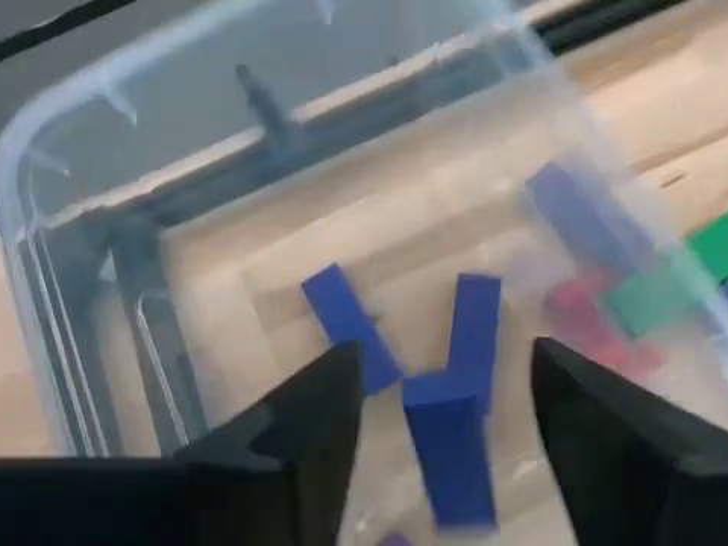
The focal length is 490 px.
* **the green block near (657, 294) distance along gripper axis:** 156 millimeters
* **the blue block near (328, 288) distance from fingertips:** 195 millimeters
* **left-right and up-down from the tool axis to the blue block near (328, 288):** 58 millimeters to the left / 52 millimeters down
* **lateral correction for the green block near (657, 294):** right
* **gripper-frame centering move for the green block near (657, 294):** 128 millimeters to the right / 47 millimeters down
